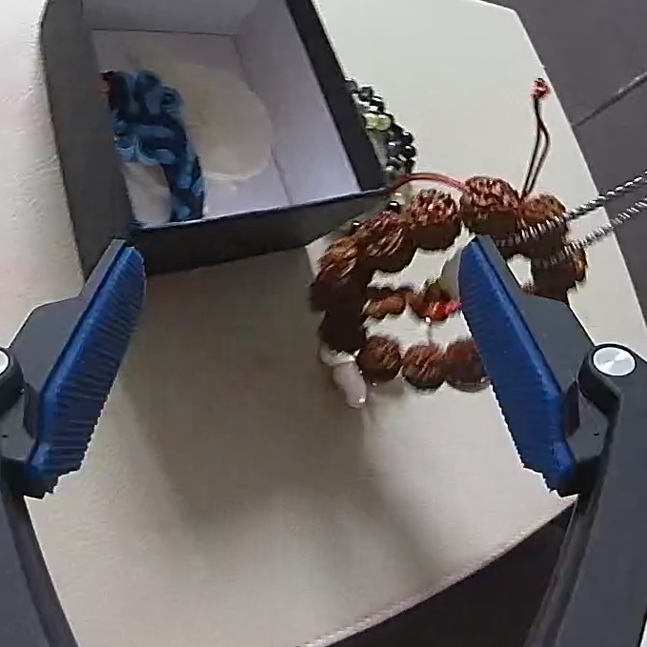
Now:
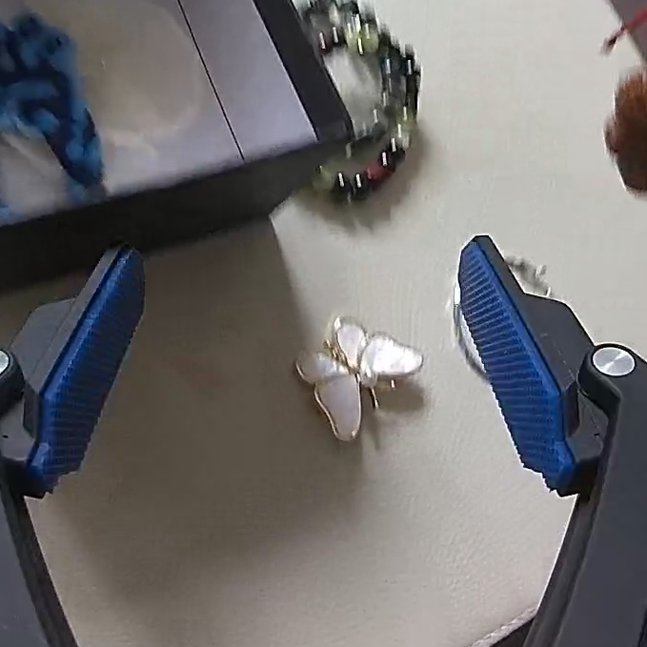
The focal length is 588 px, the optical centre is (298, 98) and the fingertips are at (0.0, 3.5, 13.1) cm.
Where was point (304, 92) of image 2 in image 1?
[354, 159]
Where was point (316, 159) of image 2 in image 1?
[355, 208]
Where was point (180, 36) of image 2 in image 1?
[257, 105]
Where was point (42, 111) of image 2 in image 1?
[163, 149]
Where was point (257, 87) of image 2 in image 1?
[311, 149]
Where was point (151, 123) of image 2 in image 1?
[234, 167]
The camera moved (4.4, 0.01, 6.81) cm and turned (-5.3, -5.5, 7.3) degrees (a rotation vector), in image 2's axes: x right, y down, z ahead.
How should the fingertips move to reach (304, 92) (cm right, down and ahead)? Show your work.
In image 1: (354, 159)
Lens distortion: small
Without the rotation = (354, 159) rotated by (5.3, 5.5, -7.3) degrees = (415, 94)
Disparity in x = 415 − 304 = 111 px
Pixels from centre = 415 − 298 = 117 px
Depth = (focal length × move right − pixels from centre × move ahead) / disparity = (588 × 4.4 − 117 × 6.81) / 111 = (2587.2 − 796.77) / 111 = 1790.43 / 111 = 16.1 cm
Right of the camera = (x − centre x) × depth / focal length = (304 − 298) × 16.1 / 588 = 0.2 cm
Down from the camera = (y − centre y) × depth / focal length = (92 − 98) × 16.1 / 588 = -0.2 cm
From the fingertips = (right, down, depth) − fingertips = (0.2, -0.2, 16.1) − (0.0, 3.5, 13.1) = (0.2, -3.7, 3.0) cm
Is that point where the fingertips would close? no
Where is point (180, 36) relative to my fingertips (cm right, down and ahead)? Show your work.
In image 1: (257, 105)
Lens distortion: small
Without the rotation = (257, 105) rotated by (5.3, 5.5, -7.3) degrees = (311, 52)
Disparity in x = 311 − 180 = 131 px
Pixels from centre = 311 − 298 = 13 px
Depth = (focal length × move right − pixels from centre × move ahead) / disparity = (588 × 4.4 − 13 × 6.81) / 131 = (2587.2 − 88.53) / 131 = 2498.67 / 131 = 19.1 cm
Right of the camera = (x − centre x) × depth / focal length = (180 − 298) × 19.1 / 588 = -3.8 cm
Down from the camera = (y − centre y) × depth / focal length = (36 − 98) × 19.1 / 588 = -2.0 cm
From the fingertips = (right, down, depth) − fingertips = (-3.8, -2.0, 19.1) − (0.0, 3.5, 13.1) = (-3.8, -5.5, 6.0) cm
Is that point where the fingertips would close? no
